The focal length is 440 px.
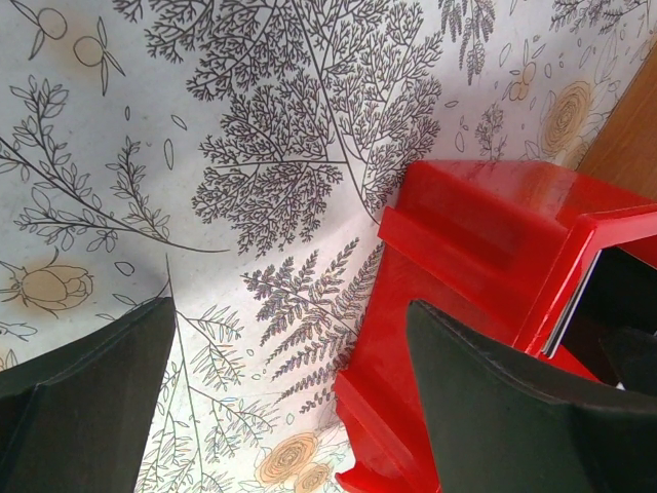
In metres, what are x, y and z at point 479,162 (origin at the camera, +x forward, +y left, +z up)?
(0.206, -0.069, 0.038)

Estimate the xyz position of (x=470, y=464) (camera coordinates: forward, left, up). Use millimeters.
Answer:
(97, -31, -47)

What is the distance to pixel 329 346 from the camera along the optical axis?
0.216 metres

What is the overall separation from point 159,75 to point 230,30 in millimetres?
23

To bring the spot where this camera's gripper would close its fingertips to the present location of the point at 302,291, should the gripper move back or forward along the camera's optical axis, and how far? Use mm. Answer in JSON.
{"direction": "forward", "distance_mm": 38}

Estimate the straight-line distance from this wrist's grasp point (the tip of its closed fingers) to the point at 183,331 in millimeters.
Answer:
43

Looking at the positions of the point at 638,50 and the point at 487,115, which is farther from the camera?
the point at 638,50

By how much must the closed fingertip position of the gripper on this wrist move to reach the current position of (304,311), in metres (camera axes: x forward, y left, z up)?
(0.044, -0.002, -0.008)

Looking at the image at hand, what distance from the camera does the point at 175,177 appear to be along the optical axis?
0.130 meters

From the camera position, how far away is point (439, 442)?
0.117 meters

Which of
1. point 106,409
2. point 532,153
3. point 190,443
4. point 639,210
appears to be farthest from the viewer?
point 532,153

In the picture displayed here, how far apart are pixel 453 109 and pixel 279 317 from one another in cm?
11.3

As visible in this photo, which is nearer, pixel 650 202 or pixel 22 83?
pixel 22 83

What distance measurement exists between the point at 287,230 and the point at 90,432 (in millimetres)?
97

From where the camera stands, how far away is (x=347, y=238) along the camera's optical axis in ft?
0.613

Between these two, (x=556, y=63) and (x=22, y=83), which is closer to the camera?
(x=22, y=83)

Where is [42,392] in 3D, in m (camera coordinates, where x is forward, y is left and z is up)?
(0.069, 0.048, -0.024)

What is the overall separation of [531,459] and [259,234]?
4.35 inches

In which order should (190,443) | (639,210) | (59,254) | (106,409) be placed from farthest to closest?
(190,443)
(639,210)
(59,254)
(106,409)

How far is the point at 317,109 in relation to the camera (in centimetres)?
14.8

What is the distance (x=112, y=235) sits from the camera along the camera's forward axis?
5.00 inches

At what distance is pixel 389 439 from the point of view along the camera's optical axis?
197mm

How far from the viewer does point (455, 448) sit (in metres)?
0.106

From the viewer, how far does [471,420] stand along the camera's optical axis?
97 millimetres

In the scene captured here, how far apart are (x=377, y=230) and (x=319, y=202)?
0.037m

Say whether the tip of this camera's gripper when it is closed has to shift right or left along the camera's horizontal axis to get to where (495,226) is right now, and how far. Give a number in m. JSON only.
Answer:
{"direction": "right", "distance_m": 0.069}

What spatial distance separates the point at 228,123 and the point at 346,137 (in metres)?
0.046
